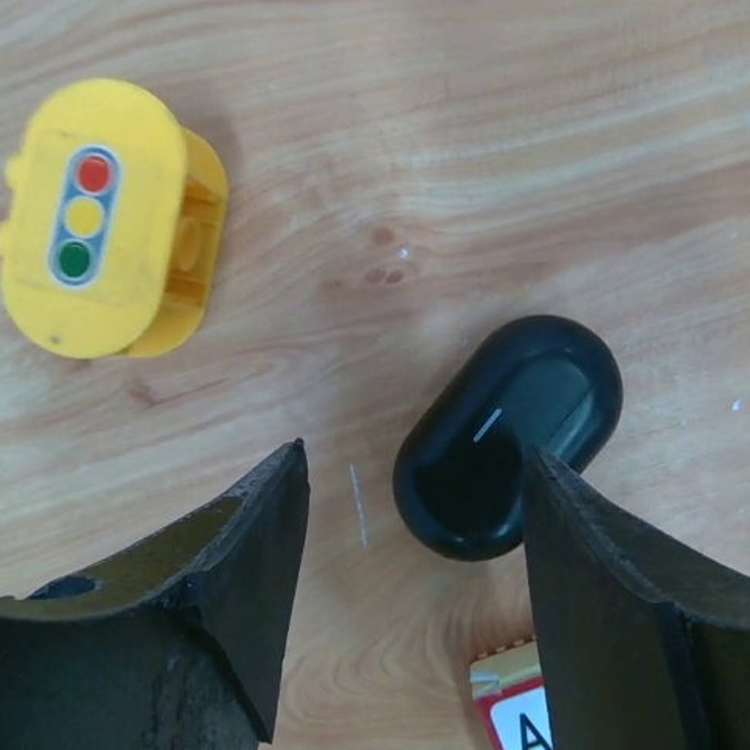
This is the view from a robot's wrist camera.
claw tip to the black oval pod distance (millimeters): 33
